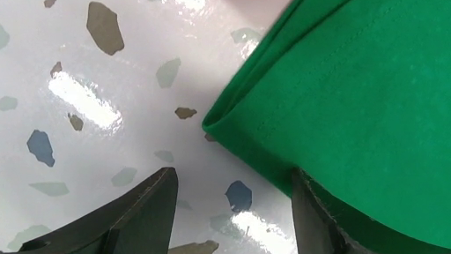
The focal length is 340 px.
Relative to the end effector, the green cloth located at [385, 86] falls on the right.
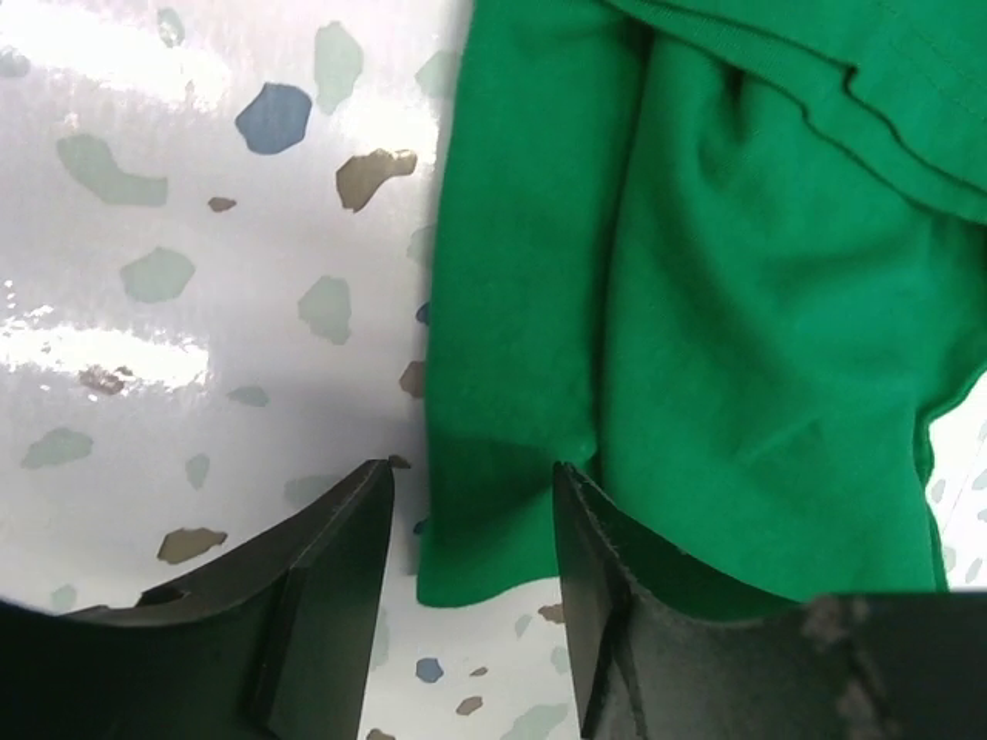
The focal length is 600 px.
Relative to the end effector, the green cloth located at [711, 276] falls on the right.
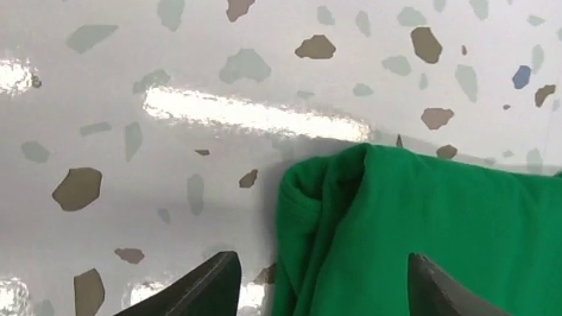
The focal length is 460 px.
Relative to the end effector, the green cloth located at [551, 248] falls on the right.
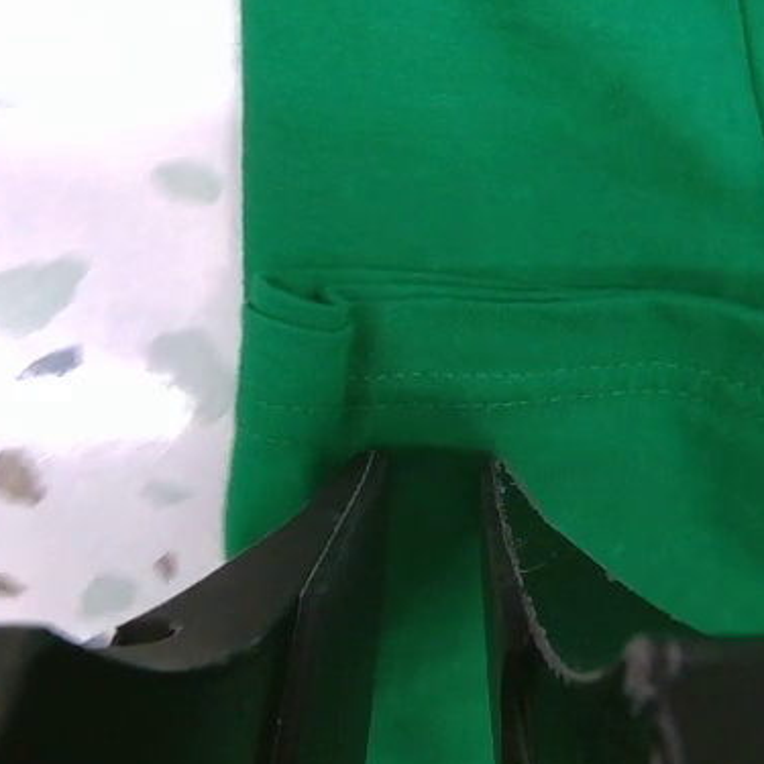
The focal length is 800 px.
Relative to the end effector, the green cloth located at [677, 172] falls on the right.
